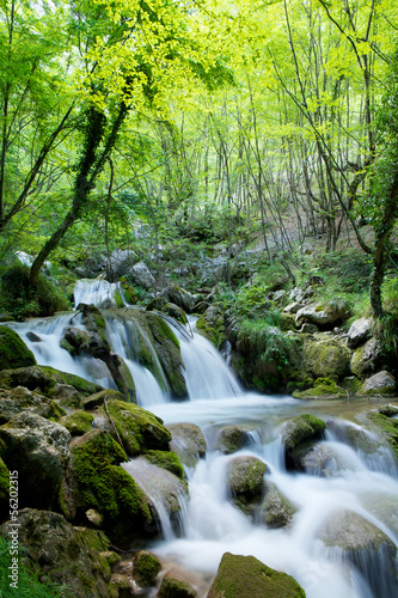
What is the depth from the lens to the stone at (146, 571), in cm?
279.9
